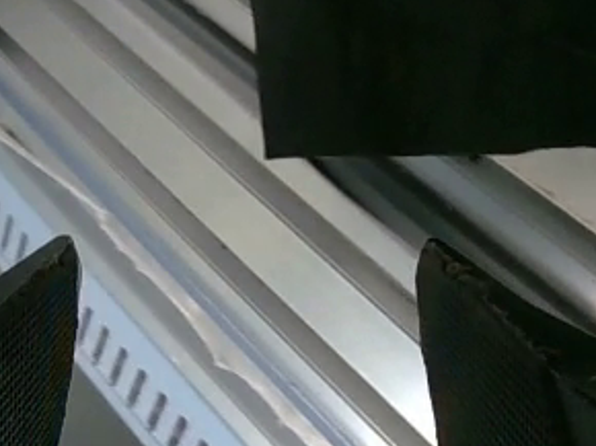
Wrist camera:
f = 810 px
**Question:** Guess how far the spot at x=1, y=391 is from the lens.
**Answer:** About 3.9in

**Question:** Estimate the camera's range to the spot at x=66, y=7.
**Answer:** About 10.2in

**Question:** Find the depth of the rail at x=114, y=48.
**Answer:** About 9.7in

